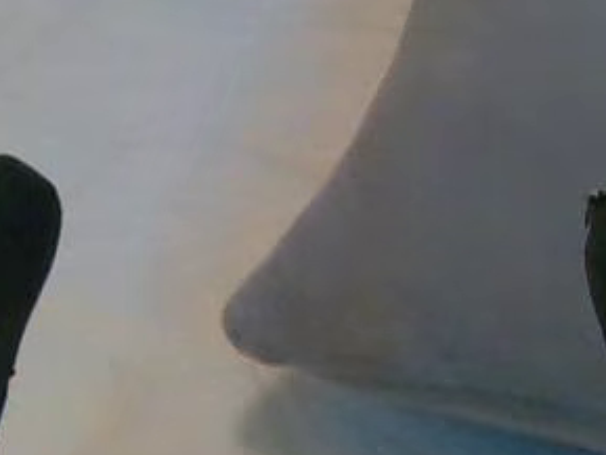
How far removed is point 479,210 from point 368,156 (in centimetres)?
3.8

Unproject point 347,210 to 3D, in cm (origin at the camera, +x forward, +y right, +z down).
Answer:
(22.2, 1.1, -0.4)

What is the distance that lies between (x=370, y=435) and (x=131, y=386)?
82 mm

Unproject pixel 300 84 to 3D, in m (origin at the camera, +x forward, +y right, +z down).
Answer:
(0.402, -0.001, -0.067)

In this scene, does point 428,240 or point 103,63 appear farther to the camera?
point 103,63

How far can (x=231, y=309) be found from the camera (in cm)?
22.7

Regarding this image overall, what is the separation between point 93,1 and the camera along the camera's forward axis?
464 millimetres

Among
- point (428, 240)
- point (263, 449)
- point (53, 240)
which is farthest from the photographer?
point (263, 449)

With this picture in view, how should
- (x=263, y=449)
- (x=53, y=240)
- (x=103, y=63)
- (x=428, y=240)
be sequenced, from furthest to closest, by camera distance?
(x=103, y=63)
(x=263, y=449)
(x=428, y=240)
(x=53, y=240)

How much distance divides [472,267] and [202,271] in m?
0.148

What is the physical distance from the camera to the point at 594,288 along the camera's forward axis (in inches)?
4.17

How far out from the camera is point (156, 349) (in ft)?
1.004

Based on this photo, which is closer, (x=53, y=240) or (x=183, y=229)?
(x=53, y=240)

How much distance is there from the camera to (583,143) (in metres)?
0.199

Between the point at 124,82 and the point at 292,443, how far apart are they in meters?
0.210

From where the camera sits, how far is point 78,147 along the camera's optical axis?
0.382 metres

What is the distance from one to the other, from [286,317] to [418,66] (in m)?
0.080

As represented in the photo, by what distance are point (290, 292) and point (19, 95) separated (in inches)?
9.80

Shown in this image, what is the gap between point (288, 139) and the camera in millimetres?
376

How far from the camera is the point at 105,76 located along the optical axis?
0.416m

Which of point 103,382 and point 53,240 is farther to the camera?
point 103,382

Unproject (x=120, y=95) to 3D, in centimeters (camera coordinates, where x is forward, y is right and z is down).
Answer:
(40.5, -8.8, -6.3)

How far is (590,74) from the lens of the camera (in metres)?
0.205
